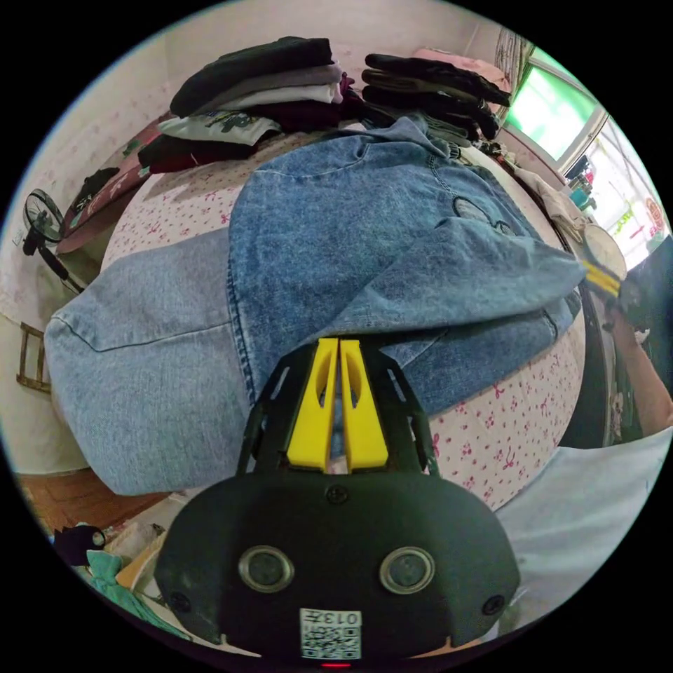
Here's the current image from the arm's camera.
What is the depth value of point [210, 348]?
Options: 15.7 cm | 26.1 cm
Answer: 15.7 cm
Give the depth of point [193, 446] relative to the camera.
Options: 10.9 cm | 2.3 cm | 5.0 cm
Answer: 10.9 cm
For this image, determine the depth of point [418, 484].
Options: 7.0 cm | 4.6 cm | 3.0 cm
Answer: 4.6 cm
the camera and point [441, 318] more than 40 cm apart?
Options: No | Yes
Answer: No
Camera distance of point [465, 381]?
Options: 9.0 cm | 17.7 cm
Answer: 17.7 cm
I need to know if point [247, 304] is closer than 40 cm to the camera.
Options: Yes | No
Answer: Yes
